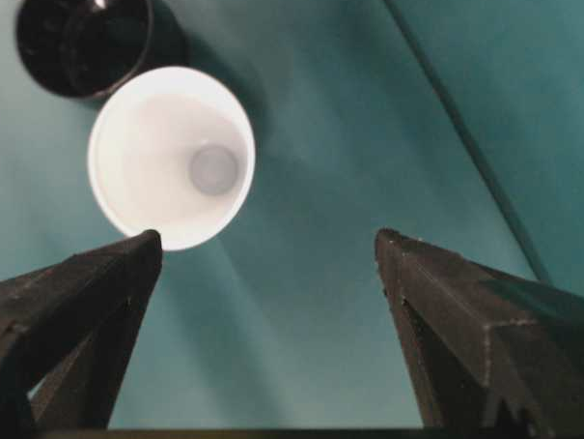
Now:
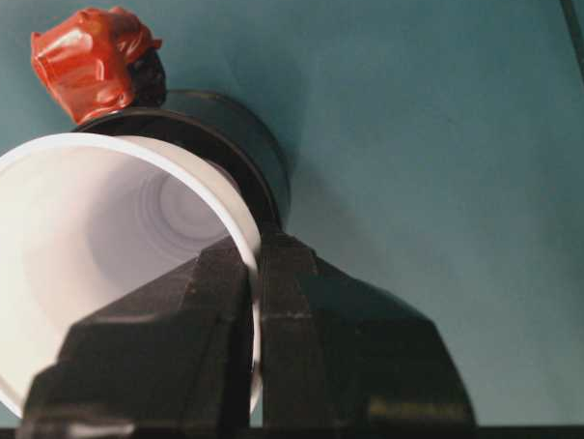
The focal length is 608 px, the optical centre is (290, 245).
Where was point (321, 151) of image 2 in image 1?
[206, 25]
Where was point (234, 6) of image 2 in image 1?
out of view
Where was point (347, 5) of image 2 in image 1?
out of view
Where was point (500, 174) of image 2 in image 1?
[324, 23]
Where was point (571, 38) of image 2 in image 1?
out of view
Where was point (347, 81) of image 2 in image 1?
out of view
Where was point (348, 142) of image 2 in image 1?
[223, 17]
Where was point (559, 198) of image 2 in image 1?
[367, 33]
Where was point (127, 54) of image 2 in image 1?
out of view
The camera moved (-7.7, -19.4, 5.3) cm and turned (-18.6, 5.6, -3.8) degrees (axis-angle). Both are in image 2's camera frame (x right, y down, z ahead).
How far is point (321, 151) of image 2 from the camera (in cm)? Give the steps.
In image 1: (206, 25)
Lens distortion: small
Without the rotation = (206, 25) rotated by (18.6, -5.6, 3.8) degrees = (146, -255)
Parallax in y = -255 − 151 = -406 px
Pixels from centre = -255 − 245 = -500 px
Depth = (focal length × move down − pixels from centre × move ahead) / parallax = (608 × (-19.4) − (-500) × 5.3) / (-406) = (-11795.2 − (-2650)) / (-406) = -9145.2 / (-406) = 22.5 cm
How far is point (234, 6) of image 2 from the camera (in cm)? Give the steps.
In image 1: out of view, so can't triangulate
Depth ≈ 20.9 cm
